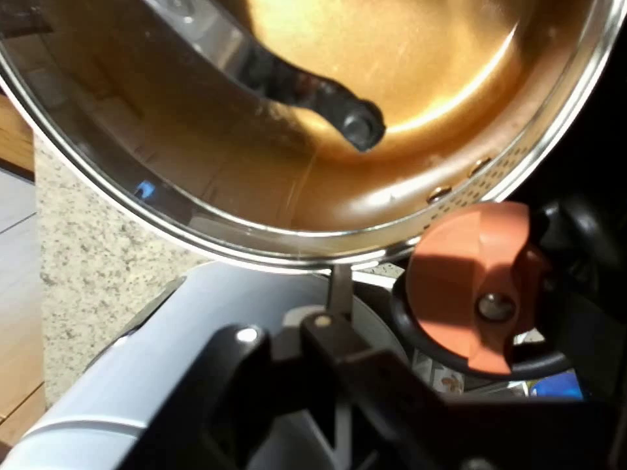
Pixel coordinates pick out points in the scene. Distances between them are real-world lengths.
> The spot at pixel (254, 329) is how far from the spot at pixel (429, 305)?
6 cm
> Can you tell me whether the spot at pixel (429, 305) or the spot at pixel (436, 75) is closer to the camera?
the spot at pixel (429, 305)
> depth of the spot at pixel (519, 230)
14 cm
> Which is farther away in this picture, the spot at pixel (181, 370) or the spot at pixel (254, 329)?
the spot at pixel (181, 370)
